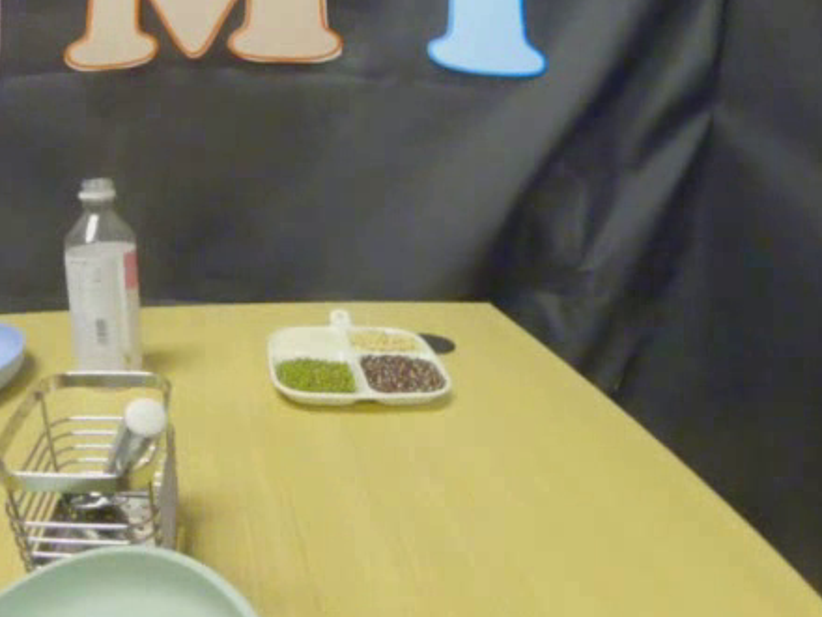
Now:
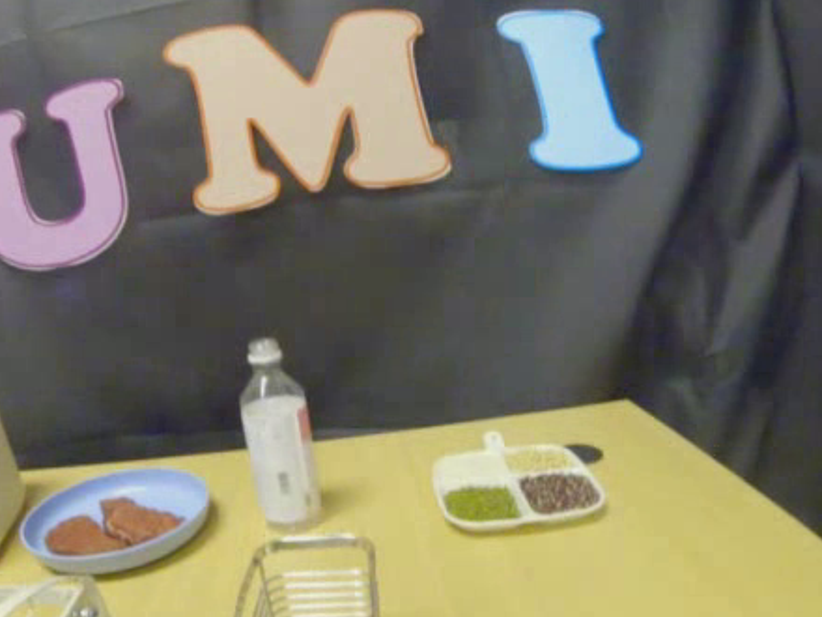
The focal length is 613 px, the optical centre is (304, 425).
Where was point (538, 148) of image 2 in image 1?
[437, 47]
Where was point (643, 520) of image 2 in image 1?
[490, 414]
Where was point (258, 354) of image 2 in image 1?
[90, 191]
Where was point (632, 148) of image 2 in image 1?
[536, 63]
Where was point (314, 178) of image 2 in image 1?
[195, 45]
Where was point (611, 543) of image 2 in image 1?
[453, 431]
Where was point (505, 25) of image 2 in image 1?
out of view
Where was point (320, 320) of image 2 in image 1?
[179, 189]
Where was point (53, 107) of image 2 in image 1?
out of view
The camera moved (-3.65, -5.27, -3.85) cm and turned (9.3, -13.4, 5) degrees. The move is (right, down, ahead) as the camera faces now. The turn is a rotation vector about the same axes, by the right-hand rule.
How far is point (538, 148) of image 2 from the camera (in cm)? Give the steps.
Match in image 1: (437, 47)
Lens distortion: too large to triangulate
Depth ≈ 73.1 cm
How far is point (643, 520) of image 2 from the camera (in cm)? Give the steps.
Match in image 1: (490, 414)
Lens distortion: too large to triangulate
Depth ≈ 48.8 cm
